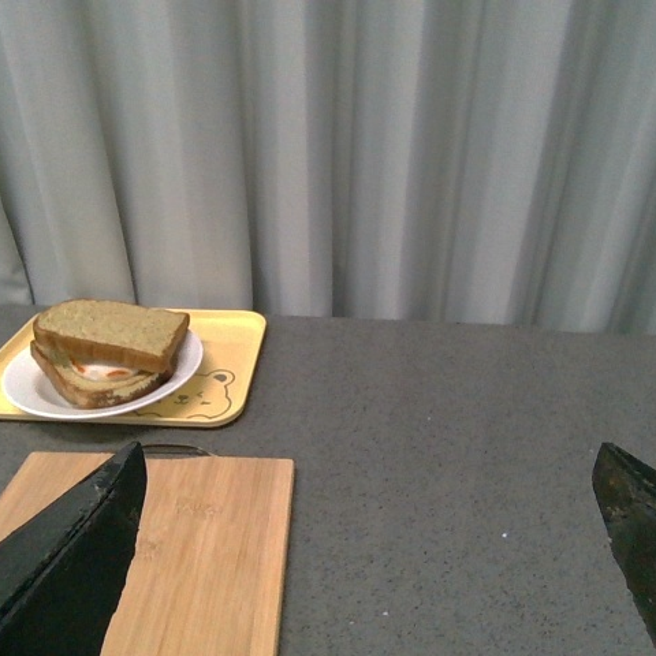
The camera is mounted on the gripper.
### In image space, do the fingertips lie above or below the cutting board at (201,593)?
The fingertips appear above the cutting board at (201,593) in the frame.

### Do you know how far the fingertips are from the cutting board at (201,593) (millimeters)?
I estimate 314 millimeters.

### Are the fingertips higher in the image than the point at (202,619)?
Yes.

